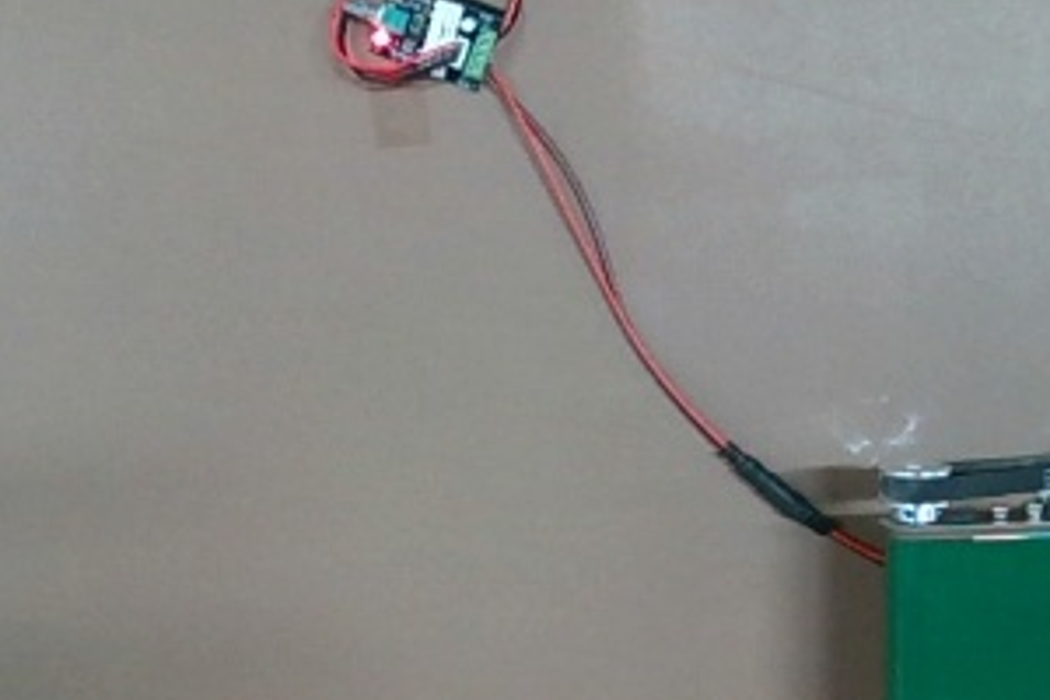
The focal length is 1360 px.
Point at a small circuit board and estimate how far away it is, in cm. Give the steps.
Pixel: (421, 15)
Endpoints: (379, 11), (490, 52)
Size in pixels = sqrt((490 - 379)**2 + (52 - 11)**2) = 118 px
Physical size ~ 4.9 cm
Distance from the camera = focal length * physical size / size in pixels = 1360 * 4.9 / 118 = 56.5 cm
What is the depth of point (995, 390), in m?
0.592
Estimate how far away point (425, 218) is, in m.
0.582
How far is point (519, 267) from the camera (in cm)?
58.5
